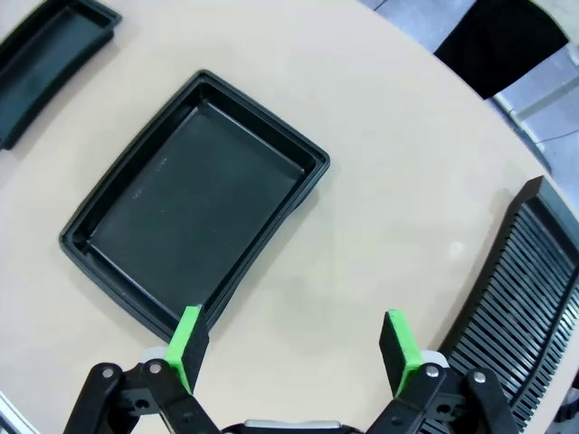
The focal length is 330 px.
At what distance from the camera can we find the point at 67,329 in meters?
0.23

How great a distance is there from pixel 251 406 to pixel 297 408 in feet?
0.13

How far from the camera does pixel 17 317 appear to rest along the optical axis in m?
0.22

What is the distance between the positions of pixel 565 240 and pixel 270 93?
36.6 centimetres

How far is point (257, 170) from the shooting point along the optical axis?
272 millimetres

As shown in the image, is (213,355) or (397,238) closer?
(213,355)

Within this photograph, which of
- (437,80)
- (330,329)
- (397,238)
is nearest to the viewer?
(330,329)

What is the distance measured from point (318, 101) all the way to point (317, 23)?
105 mm

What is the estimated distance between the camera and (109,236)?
0.802 ft

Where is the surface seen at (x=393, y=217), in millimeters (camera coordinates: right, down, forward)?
(95, -8, 285)

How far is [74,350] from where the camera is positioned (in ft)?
0.74

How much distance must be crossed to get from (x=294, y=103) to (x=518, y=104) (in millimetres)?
1875

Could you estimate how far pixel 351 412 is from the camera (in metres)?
0.25

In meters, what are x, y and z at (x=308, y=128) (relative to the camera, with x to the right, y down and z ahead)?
(0.018, -0.089, 0.286)

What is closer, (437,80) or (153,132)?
(153,132)

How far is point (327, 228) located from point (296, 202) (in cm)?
4.6

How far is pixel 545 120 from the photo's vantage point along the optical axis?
4.690ft

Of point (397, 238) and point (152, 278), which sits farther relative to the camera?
point (397, 238)

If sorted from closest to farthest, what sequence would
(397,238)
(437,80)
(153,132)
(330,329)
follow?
1. (153,132)
2. (330,329)
3. (397,238)
4. (437,80)

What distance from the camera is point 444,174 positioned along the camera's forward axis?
300 mm

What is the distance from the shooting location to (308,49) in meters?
0.30

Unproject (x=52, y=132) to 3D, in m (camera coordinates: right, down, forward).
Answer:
(-0.233, -0.093, 0.249)

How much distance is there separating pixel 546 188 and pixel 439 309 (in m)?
0.18
